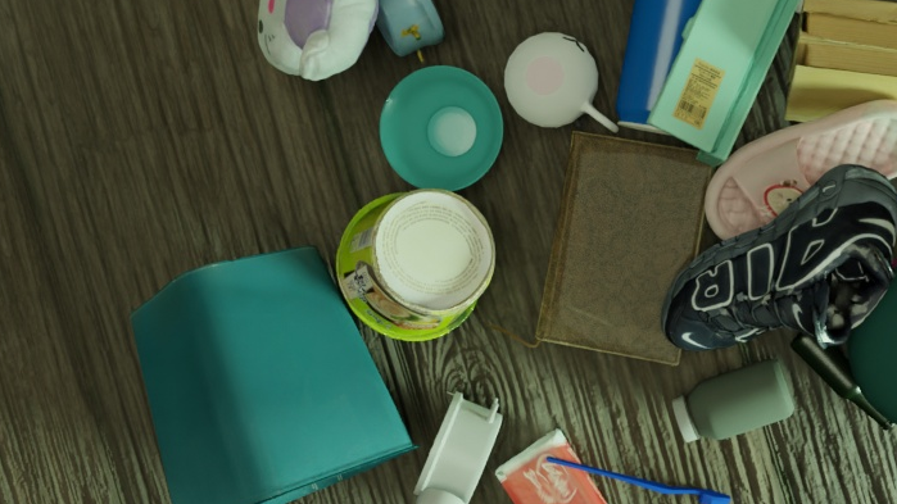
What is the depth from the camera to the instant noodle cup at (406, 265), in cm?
111.1
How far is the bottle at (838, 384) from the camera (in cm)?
113.2
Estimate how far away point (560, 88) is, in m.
1.089
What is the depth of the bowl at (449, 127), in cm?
115.8
